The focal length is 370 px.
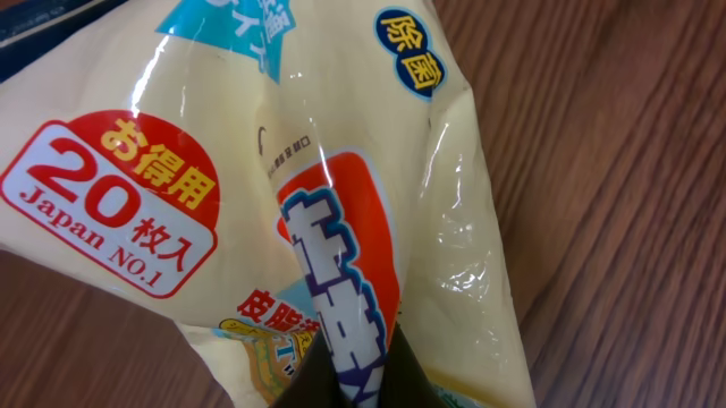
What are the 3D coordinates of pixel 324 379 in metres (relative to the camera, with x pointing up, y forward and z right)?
(-0.031, 0.064, -0.006)

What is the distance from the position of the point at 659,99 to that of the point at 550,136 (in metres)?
0.058

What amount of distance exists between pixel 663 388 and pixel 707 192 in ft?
0.312

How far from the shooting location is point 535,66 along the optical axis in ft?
0.652

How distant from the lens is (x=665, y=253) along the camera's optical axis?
174 millimetres

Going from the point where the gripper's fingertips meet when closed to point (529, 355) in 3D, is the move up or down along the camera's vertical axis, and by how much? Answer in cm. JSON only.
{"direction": "down", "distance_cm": 3.7}

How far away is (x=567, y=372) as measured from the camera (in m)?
0.169

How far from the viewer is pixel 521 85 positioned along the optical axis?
19.8 cm

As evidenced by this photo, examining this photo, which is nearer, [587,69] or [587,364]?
[587,364]

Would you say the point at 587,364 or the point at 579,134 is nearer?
the point at 587,364

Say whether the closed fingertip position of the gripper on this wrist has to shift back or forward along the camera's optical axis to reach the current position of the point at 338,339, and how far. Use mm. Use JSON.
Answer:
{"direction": "back", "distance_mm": 27}

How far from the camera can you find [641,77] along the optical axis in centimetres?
19.1

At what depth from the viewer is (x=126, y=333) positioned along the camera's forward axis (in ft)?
0.645

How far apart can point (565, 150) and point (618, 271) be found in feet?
0.211

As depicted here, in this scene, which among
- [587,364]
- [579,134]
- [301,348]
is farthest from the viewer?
[579,134]

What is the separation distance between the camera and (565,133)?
19.0 centimetres

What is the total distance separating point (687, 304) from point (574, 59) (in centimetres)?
13.3

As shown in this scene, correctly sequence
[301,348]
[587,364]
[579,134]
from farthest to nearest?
1. [579,134]
2. [587,364]
3. [301,348]

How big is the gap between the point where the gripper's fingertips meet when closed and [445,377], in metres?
0.031

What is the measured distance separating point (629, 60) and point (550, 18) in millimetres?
47

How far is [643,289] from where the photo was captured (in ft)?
0.564

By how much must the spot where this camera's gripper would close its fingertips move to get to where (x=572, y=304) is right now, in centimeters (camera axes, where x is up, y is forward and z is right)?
(-1.4, 8.0, 10.2)

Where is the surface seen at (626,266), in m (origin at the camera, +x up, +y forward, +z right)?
(-0.031, 0.175, 0.128)

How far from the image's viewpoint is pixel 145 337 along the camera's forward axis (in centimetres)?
19.5

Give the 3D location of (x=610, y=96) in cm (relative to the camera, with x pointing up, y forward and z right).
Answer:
(5.5, 19.1, 13.2)

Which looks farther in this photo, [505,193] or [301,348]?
[505,193]

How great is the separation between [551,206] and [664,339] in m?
0.076
